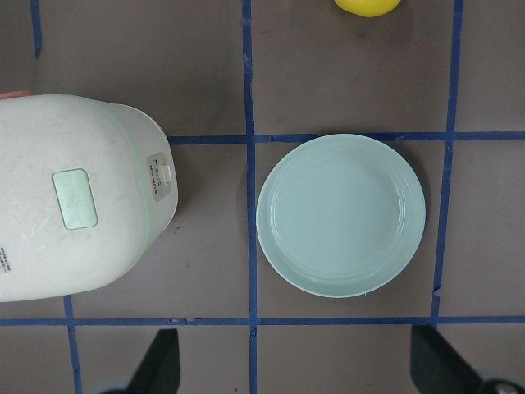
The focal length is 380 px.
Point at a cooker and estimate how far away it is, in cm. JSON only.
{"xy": [74, 198], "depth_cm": 28.6}
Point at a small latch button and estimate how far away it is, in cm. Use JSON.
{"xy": [164, 175], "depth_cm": 38.6}
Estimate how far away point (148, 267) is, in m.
0.494
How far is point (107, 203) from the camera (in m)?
0.290
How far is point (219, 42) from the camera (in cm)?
43.9
